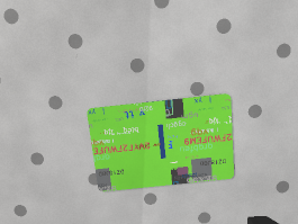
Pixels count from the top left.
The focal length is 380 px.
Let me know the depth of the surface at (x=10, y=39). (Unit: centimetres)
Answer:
21.8cm
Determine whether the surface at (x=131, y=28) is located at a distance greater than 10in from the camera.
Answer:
nope
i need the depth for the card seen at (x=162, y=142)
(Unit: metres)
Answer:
0.232m
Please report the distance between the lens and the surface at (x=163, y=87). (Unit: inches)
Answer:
8.9in
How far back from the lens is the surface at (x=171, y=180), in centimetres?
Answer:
23.7cm
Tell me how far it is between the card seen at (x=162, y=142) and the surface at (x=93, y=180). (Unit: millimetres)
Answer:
50mm
